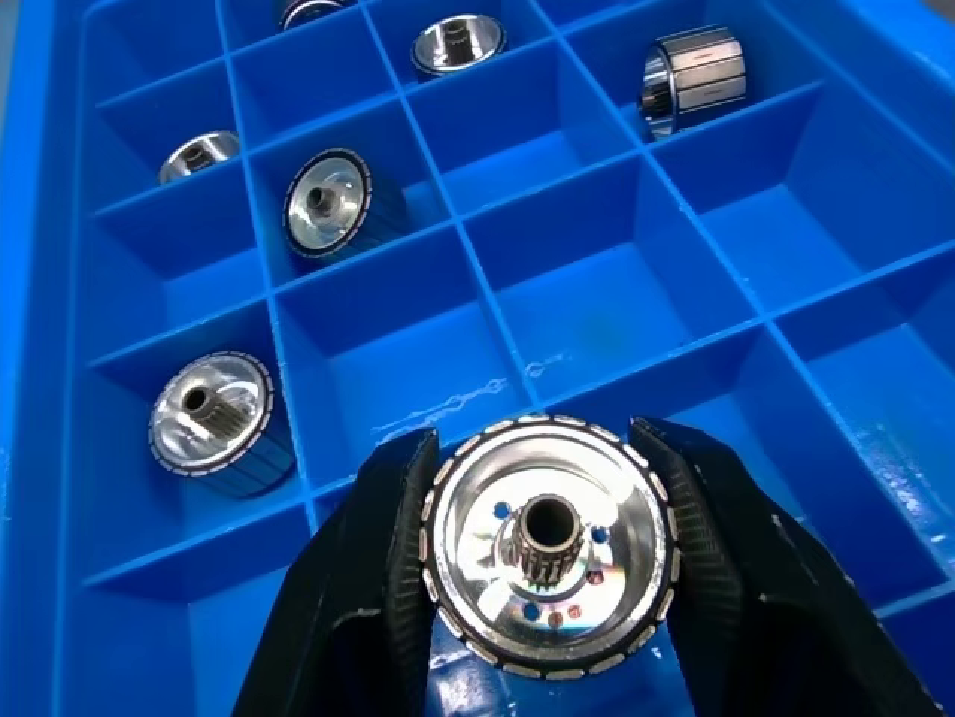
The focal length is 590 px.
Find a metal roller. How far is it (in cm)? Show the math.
Pixel: (548, 551)
Endpoints: (549, 417), (549, 678)
Size in the image = 678 - 417 = 261 px
True size ≈ 3.6 cm
Distance from the camera = focal length * true size / size in the image = 590 * 3.6 / 261 = 8.1 cm
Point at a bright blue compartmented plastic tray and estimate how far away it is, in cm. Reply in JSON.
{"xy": [561, 283], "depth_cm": 17.9}
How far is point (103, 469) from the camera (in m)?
0.140
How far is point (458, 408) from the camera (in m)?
0.167
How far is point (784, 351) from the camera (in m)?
0.119
